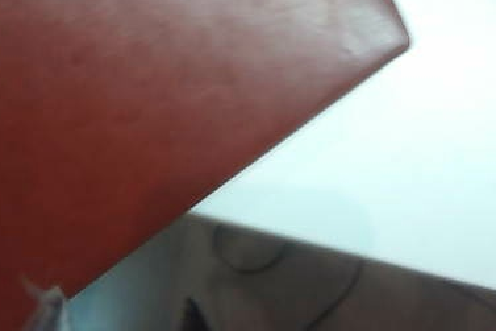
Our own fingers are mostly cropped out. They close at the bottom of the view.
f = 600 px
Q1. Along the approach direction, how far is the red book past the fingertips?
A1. Approx. 11.2 cm

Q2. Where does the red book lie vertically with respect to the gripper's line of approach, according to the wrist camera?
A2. Up by 0.1 cm

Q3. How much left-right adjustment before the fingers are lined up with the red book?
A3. Left by 2.9 cm

